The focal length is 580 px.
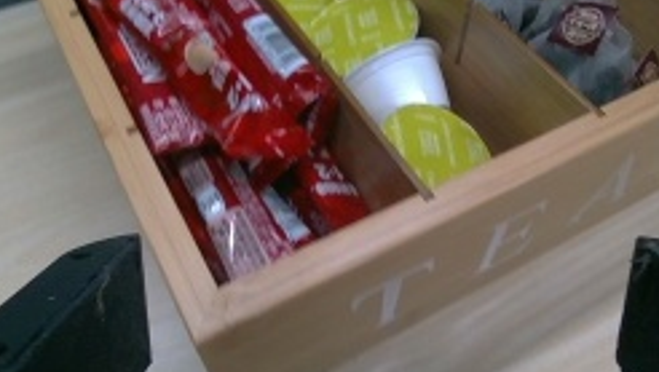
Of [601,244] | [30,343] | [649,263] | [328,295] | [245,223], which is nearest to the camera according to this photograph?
[30,343]

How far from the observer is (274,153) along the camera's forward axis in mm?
182

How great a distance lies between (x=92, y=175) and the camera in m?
0.28

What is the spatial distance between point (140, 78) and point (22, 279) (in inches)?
4.08

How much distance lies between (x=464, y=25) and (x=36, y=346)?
214 millimetres

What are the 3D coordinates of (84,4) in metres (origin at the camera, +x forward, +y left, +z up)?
(0.249, 0.102, 0.076)

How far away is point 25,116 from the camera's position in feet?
0.98

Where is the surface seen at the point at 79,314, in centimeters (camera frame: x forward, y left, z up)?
(7.5, 3.3, -1.7)

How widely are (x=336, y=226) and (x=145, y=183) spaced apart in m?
0.07

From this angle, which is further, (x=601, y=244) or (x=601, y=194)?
(x=601, y=244)

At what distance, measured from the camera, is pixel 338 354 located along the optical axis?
0.21m

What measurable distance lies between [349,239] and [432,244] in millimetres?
30

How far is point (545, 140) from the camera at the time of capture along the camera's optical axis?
0.19m

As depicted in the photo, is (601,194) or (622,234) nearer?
(601,194)

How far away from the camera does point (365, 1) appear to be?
0.909 ft

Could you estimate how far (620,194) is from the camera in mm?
239

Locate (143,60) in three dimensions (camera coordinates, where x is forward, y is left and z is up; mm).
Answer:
(219, 69, 46)

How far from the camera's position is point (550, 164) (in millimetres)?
183

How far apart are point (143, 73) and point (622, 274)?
0.21 metres

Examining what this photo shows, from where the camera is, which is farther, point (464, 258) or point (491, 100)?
point (491, 100)

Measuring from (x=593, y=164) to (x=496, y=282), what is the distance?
6.5 cm

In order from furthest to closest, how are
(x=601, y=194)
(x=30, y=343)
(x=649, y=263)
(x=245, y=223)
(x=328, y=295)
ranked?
(x=601, y=194) → (x=245, y=223) → (x=328, y=295) → (x=649, y=263) → (x=30, y=343)

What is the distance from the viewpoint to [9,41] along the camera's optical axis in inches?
13.21
